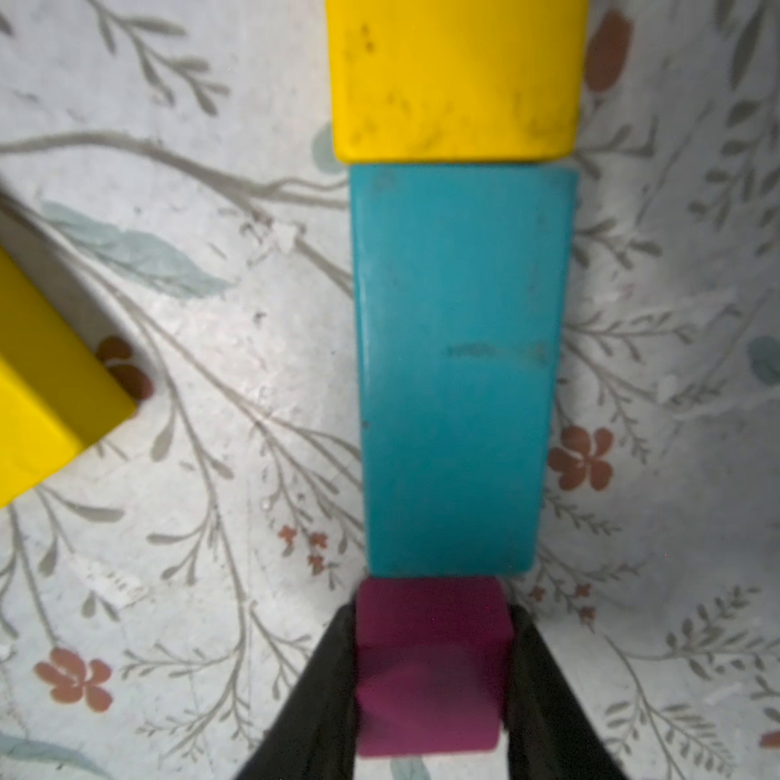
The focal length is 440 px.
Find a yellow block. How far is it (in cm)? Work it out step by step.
Position in the image: (455, 82)
Edges: (331, 82), (582, 82)
Apparent size = 582 − 331 = 251 px
Actual size ≈ 2.9 cm
Distance from the camera = focal length × actual size / apparent size = 440 × 2.9 / 251 = 5.1 cm
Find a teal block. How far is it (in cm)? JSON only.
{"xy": [455, 363], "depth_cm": 6.2}
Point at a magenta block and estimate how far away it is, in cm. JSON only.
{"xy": [428, 695], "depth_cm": 8.5}
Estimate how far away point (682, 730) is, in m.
0.11
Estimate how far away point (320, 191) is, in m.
0.07
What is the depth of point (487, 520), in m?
0.07
